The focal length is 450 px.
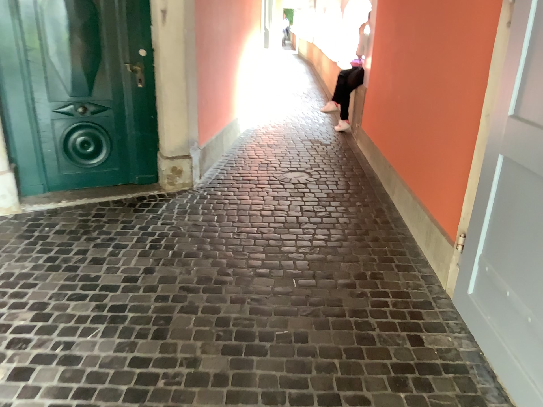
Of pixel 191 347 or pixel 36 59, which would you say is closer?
pixel 191 347

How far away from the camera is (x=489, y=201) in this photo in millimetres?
1951

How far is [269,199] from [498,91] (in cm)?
197

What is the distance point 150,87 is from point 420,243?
235cm

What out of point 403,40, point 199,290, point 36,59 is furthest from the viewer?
point 403,40

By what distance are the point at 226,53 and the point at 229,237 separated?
2.56 m

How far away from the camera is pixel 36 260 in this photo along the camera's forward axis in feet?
8.80

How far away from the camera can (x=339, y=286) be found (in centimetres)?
248

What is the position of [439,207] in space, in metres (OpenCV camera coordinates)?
(1.00, 0.02, 2.62)

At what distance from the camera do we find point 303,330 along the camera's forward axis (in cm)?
214

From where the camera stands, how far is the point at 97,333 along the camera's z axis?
6.90 ft

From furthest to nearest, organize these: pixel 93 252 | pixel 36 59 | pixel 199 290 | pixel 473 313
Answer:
pixel 36 59 > pixel 93 252 > pixel 199 290 > pixel 473 313

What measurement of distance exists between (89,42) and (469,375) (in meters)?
3.20

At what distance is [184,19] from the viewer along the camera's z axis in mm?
3352

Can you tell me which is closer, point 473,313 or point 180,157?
point 473,313

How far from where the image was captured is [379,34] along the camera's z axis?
166 inches

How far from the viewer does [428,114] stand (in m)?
2.82

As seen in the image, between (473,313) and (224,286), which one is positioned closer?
(473,313)

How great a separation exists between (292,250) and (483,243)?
1.16 m

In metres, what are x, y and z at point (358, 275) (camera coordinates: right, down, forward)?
(0.52, 0.41, 2.57)

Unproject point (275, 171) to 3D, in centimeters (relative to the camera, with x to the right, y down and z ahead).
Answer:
(8, -29, 410)

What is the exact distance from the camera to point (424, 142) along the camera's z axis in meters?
2.90

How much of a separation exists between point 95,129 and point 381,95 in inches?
97.3
